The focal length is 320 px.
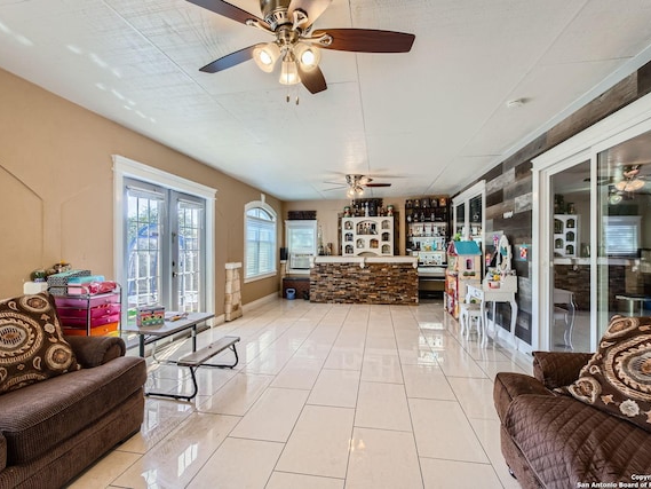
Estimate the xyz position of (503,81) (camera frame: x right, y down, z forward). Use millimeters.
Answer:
(1392, -1271, 2512)

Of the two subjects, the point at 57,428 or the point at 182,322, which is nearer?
the point at 57,428

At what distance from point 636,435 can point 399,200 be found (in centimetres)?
722

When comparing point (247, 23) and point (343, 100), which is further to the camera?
point (343, 100)

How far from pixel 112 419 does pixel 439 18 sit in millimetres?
3097

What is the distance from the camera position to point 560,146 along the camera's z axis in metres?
3.15

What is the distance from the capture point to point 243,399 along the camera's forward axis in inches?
106

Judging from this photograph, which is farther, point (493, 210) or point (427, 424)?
point (493, 210)

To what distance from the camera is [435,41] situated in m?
2.03

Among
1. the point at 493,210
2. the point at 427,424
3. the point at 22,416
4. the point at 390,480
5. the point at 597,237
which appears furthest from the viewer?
the point at 493,210

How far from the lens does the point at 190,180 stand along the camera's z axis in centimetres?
453

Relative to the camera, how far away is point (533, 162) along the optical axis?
367cm

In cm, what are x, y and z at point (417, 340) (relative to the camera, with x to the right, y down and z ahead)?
(127, 134, 445)

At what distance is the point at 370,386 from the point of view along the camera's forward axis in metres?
2.96

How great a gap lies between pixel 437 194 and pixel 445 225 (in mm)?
798

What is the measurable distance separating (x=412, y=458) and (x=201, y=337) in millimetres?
3503

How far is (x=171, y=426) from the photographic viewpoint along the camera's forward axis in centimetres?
228

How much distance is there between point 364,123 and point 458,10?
1.63 meters

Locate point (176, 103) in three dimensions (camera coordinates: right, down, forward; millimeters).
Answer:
(-1352, -1276, 2826)

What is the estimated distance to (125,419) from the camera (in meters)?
2.03

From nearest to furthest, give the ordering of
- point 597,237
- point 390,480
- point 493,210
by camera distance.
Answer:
point 390,480 < point 597,237 < point 493,210

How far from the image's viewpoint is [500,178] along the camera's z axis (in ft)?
15.5

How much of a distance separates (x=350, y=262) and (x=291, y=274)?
6.52 feet
